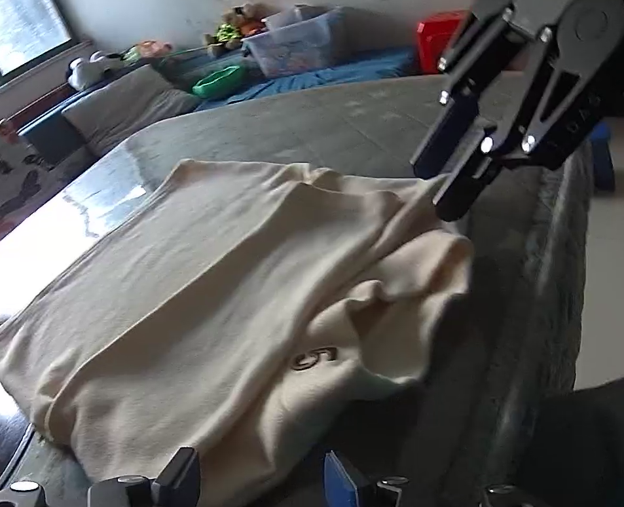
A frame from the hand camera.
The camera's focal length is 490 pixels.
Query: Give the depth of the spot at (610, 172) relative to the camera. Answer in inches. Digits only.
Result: 52.7
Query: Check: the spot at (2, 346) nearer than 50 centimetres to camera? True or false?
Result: true
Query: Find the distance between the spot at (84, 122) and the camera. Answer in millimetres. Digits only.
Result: 2124
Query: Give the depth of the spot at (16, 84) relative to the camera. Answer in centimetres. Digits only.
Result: 248.1
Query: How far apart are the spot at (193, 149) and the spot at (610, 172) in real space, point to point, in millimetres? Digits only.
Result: 1344
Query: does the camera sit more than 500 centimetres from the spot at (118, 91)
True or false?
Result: false
